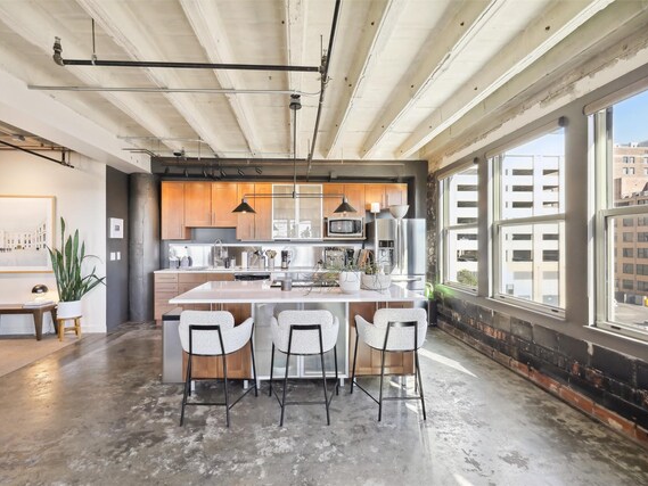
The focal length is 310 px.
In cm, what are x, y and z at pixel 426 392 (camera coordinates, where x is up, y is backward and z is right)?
(-144, -300, 98)

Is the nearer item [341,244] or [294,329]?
[294,329]

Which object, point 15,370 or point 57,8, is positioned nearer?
point 57,8

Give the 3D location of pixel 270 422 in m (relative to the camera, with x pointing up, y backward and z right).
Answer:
(-1.43, -2.41, -0.43)

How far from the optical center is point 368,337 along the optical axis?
2.58m

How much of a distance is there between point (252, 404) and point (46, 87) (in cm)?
341

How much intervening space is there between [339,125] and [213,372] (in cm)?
321

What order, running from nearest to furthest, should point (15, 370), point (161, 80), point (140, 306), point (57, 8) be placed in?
point (57, 8) → point (161, 80) → point (15, 370) → point (140, 306)

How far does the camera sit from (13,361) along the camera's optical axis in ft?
11.4

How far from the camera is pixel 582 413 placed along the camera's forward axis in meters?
2.67

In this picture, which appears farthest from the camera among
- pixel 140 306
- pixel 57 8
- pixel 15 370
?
pixel 140 306

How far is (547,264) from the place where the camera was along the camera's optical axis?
333 centimetres

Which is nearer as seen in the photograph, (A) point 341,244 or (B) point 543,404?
(B) point 543,404

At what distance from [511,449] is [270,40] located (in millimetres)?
3532

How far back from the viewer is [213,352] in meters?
2.35

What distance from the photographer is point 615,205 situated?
2.59 m

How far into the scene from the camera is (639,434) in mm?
2292

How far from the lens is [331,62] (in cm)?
273

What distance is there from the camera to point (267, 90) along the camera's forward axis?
2.90 m

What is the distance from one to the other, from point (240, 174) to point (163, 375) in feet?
12.1

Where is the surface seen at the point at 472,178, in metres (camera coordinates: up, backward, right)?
(0.96, -4.65, 2.18)

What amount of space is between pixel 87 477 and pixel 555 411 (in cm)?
353

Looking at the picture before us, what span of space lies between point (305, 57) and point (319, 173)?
3236 millimetres
